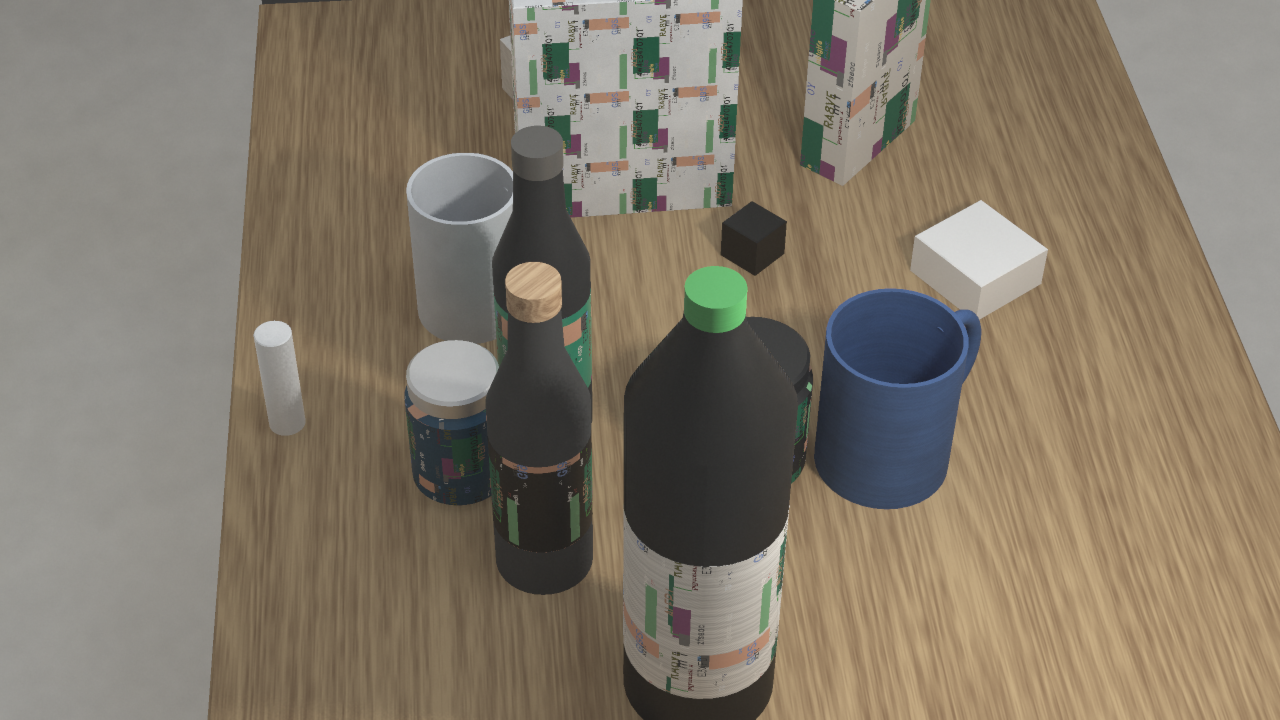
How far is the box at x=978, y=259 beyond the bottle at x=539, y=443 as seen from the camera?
approximately 26 centimetres
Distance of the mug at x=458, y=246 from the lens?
approximately 133 centimetres
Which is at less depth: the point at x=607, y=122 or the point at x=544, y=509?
the point at x=544, y=509
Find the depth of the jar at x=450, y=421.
approximately 123 centimetres
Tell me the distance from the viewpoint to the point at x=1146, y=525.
approximately 128 centimetres
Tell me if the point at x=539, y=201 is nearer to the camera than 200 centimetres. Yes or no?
yes
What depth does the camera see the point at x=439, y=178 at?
approximately 137 centimetres
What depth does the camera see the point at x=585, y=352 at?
approximately 128 centimetres
